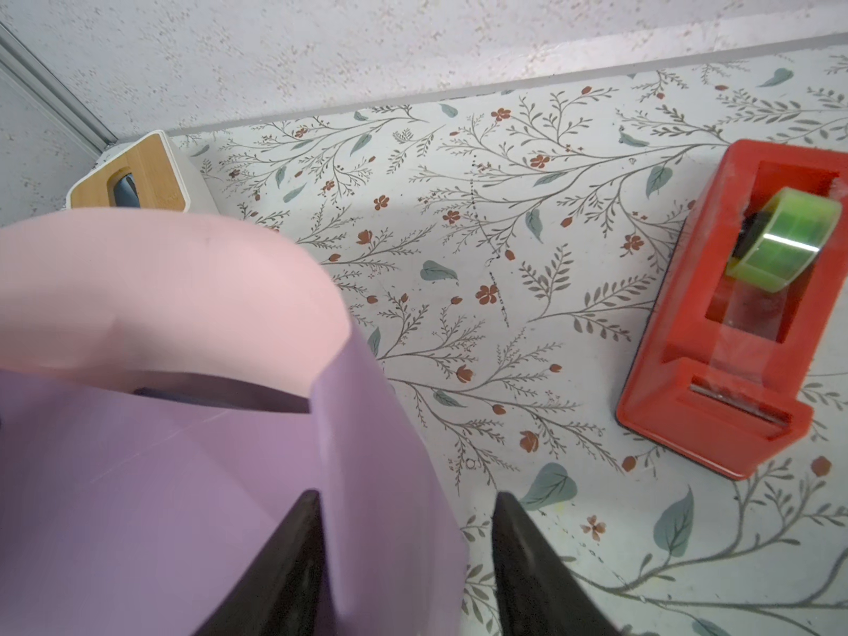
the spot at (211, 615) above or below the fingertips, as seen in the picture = below
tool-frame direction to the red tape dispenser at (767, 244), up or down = up
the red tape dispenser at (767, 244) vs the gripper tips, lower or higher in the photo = higher
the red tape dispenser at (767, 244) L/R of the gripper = right
